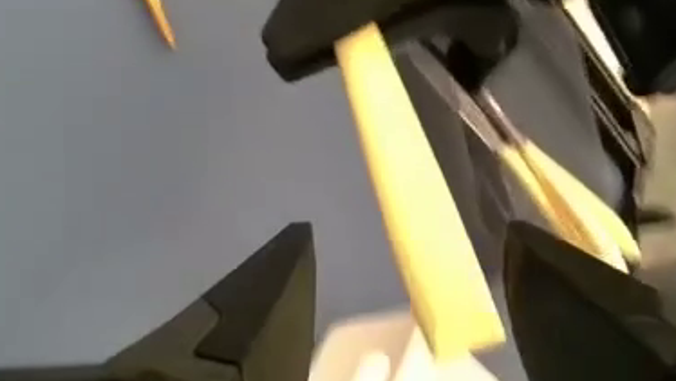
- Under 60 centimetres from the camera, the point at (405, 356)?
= yes
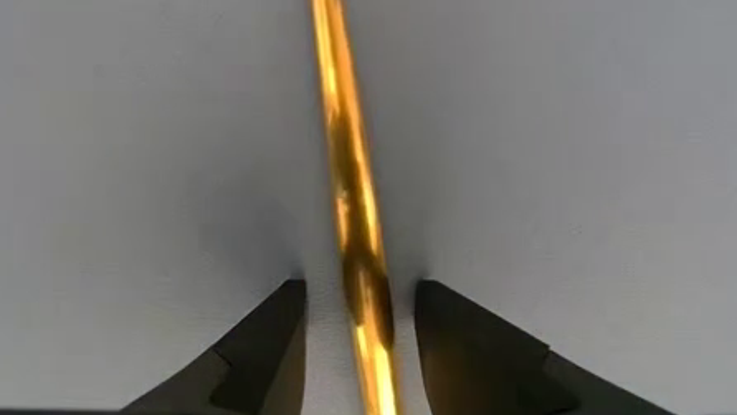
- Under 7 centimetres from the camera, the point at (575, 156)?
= no
